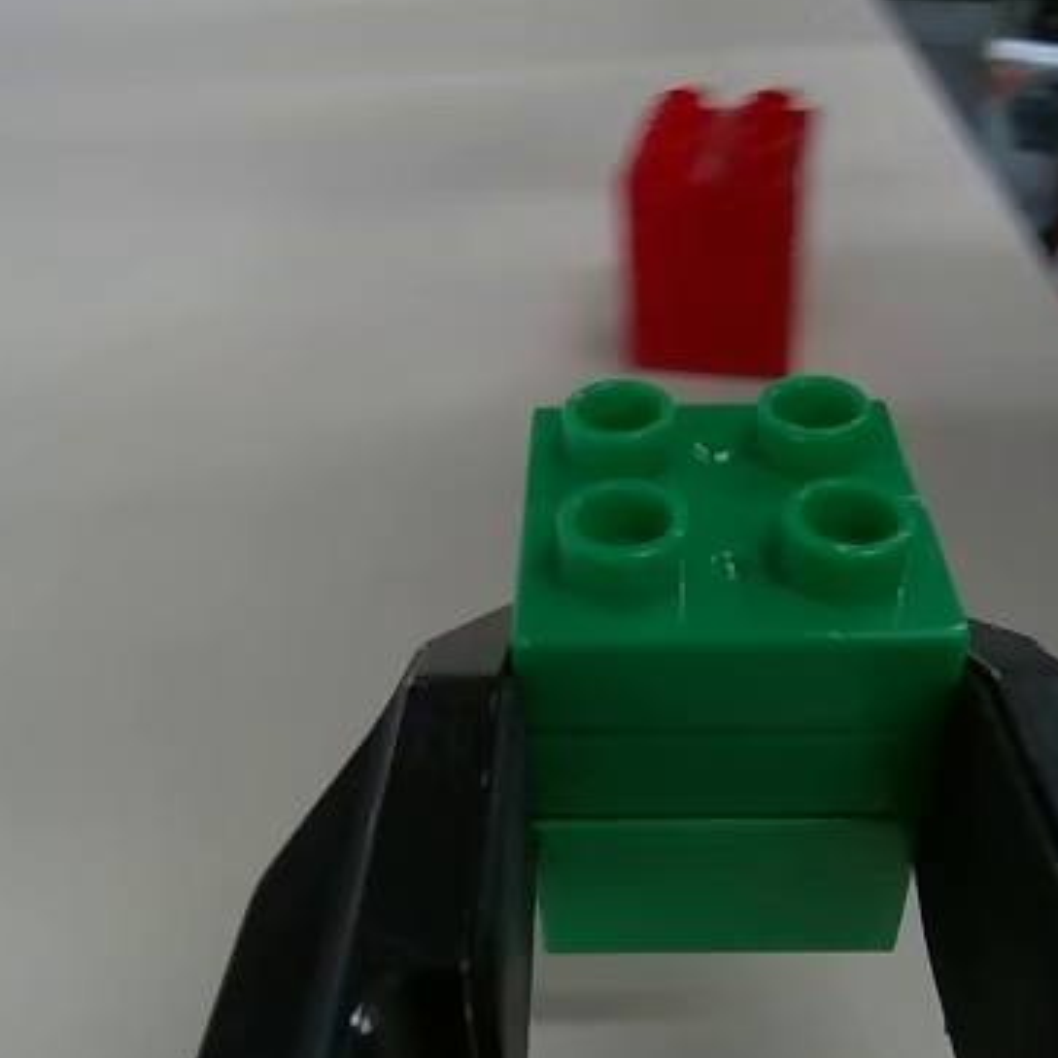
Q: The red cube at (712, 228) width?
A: The red cube at (712, 228) has a width of 2.9 centimeters.
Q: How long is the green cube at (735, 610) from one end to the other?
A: End to end, the green cube at (735, 610) spans about 4.7 centimeters.
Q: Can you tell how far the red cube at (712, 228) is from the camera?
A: The camera's distance to the red cube at (712, 228) comes out to 19.2 centimeters.
